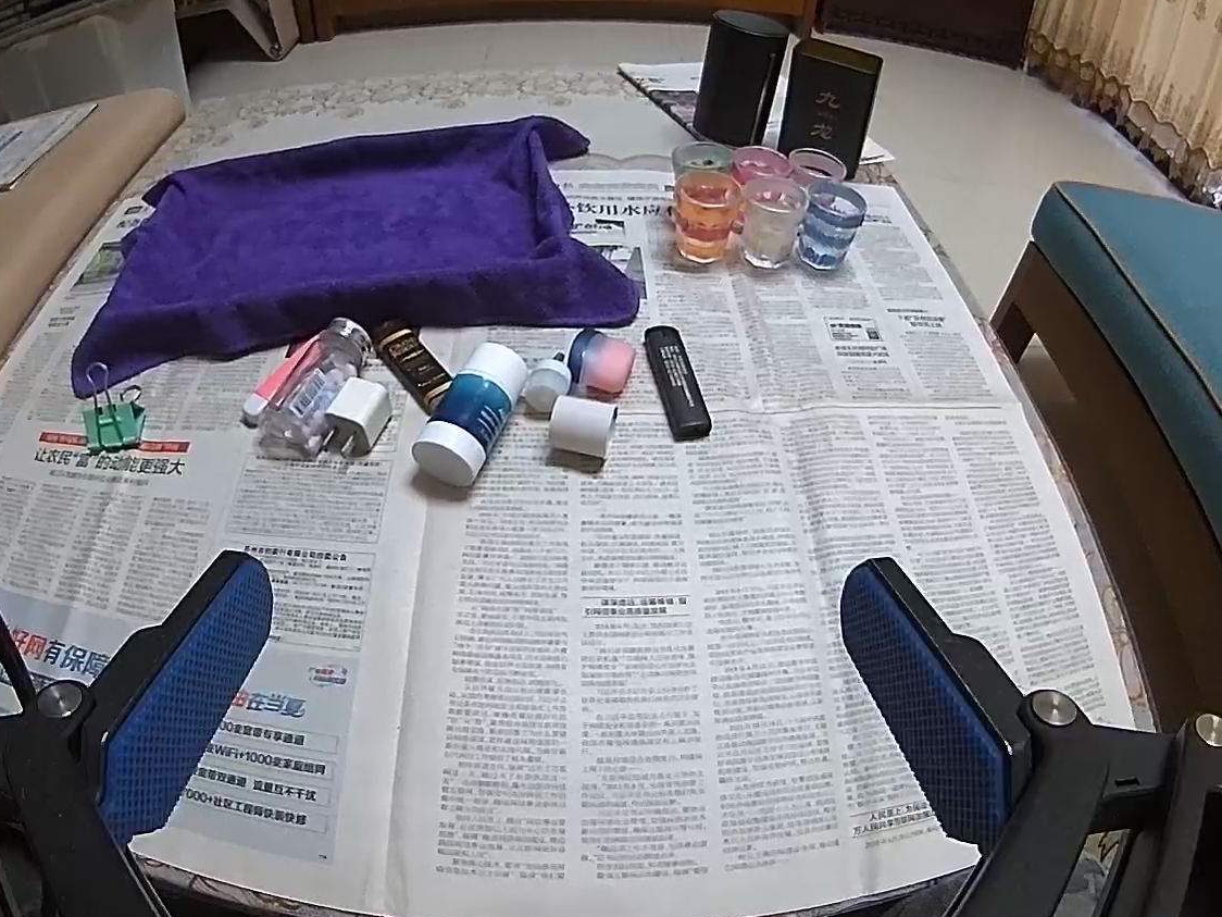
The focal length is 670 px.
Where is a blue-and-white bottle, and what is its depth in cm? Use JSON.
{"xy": [468, 413], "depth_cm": 33.5}
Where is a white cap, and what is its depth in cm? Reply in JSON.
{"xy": [583, 429], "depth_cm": 34.1}
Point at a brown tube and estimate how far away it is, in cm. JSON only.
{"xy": [412, 363], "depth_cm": 39.0}
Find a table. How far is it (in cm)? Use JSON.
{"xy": [653, 914], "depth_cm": 19.8}
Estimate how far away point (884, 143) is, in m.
1.544
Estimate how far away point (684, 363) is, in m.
0.388
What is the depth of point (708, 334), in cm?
42.1
